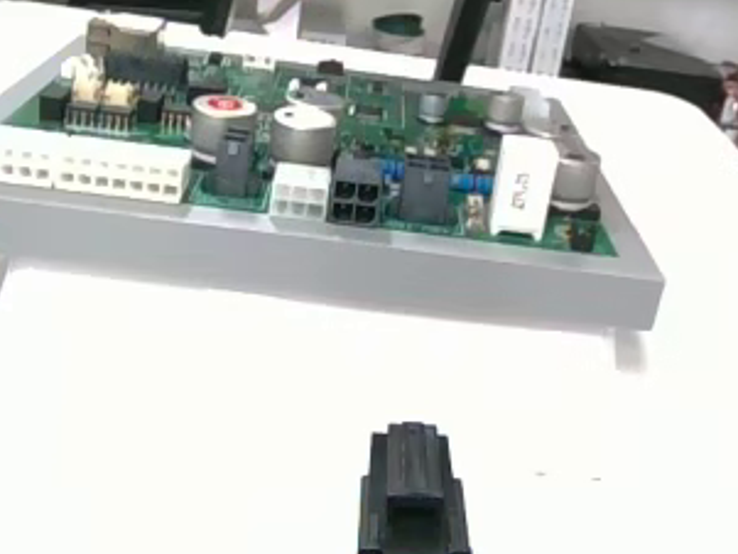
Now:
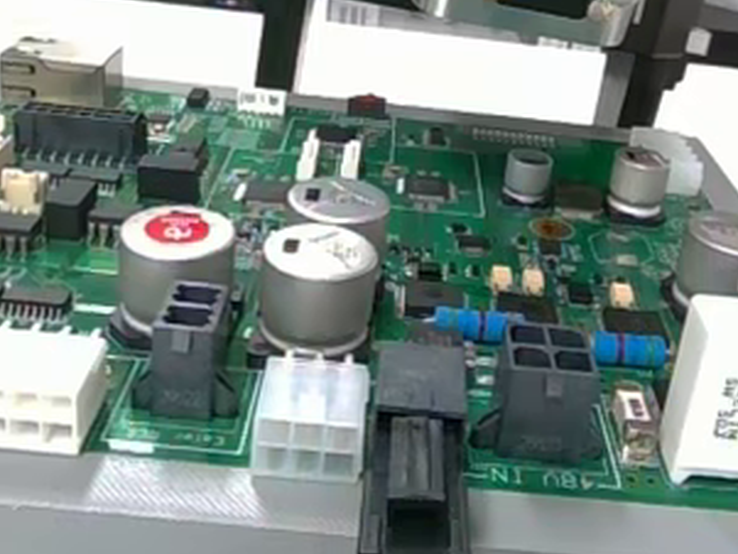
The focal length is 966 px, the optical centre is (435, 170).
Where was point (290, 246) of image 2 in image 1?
[288, 114]
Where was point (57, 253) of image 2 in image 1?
[144, 130]
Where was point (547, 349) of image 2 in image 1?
[426, 162]
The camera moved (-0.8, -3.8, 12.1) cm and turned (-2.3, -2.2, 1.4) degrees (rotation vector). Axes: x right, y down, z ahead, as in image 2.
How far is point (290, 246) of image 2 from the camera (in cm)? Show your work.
Same point in image 1: (288, 114)
Lens distortion: small
Without the rotation = (288, 114) rotated by (2.3, 2.2, -1.4) degrees = (324, 79)
Parallax in y = 79 − 246 = -167 px
Pixels from centre = 79 − 170 = -91 px
Depth = (focal length × move down − pixels from centre × move ahead) / parallax = (966 × (-3.8) − (-91) × 12.1) / (-167) = (-3670.8 − (-1101.1)) / (-167) = -2569.7 / (-167) = 15.4 cm
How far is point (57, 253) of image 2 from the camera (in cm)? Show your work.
Same point in image 1: (144, 130)
Lens distortion: small
Without the rotation = (144, 130) rotated by (2.3, 2.2, -1.4) degrees = (182, 98)
Parallax in y = 98 − 253 = -155 px
Pixels from centre = 98 − 170 = -72 px
Depth = (focal length × move down − pixels from centre × move ahead) / parallax = (966 × (-3.8) − (-72) × 12.1) / (-155) = (-3670.8 − (-871.2)) / (-155) = -2799.6 / (-155) = 18.1 cm
